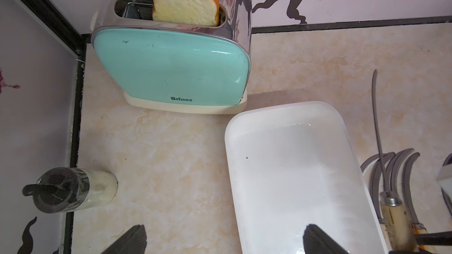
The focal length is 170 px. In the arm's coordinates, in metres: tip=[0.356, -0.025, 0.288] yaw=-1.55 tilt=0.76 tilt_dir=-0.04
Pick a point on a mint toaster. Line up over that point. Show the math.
Mint toaster: pixel (179, 67)
Spot straight below the gripper: (215, 204)
Offset right in the picture ≈ -0.058 m
Offset up in the picture ≈ 0.192 m
Picture right, in the arm's axes = (cos(yaw), sin(yaw)) = (cos(-1.55), sin(-1.55)) = (0.021, -1.000)
Picture up, in the arm's axes = (-sin(yaw), cos(yaw)) = (1.000, 0.021)
Move = offset right × picture right + offset up × picture up = -0.058 × (0.021, -1.000) + 0.192 × (1.000, 0.021) = (0.191, 0.062) m
New position = tip + move = (0.356, -0.025) + (0.191, 0.062) = (0.547, 0.037) m
Length of the move = √(0.191² + 0.062²) = 0.201 m
Already lined up (within 0.02 m)? 0.201 ≥ 0.02, so no
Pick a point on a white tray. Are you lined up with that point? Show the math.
White tray: pixel (297, 182)
Spot straight below the gripper: (215, 204)
Offset right in the picture ≈ 0.181 m
Offset up in the picture ≈ 0.041 m
Picture right, in the arm's axes = (cos(yaw), sin(yaw)) = (cos(-1.55), sin(-1.55)) = (0.021, -1.000)
Picture up, in the arm's axes = (-sin(yaw), cos(yaw)) = (1.000, 0.021)
Move = offset right × picture right + offset up × picture up = 0.181 × (0.021, -1.000) + 0.041 × (1.000, 0.021) = (0.045, -0.180) m
New position = tip + move = (0.356, -0.025) + (0.045, -0.180) = (0.401, -0.205) m
Length of the move = √(0.045² + (-0.180)²) = 0.186 m
Lined up (within 0.02 m)? 0.186 ≥ 0.02, so no
